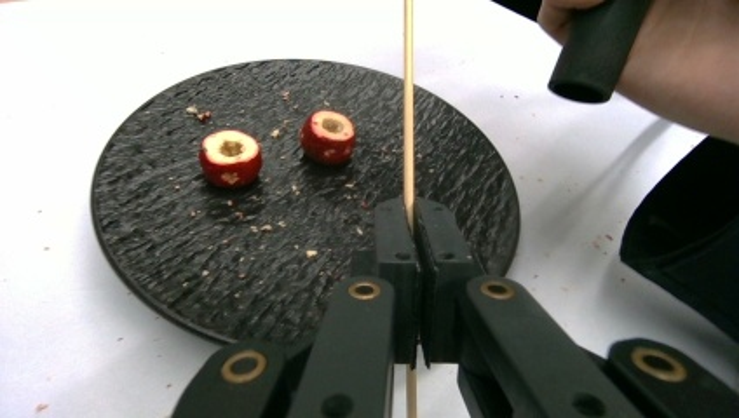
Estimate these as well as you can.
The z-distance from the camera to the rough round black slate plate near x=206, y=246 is sixteen centimetres.
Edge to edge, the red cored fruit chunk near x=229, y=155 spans three centimetres.
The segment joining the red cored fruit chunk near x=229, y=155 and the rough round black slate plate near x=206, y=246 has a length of five centimetres.
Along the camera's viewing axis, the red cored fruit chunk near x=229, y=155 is nineteen centimetres out.
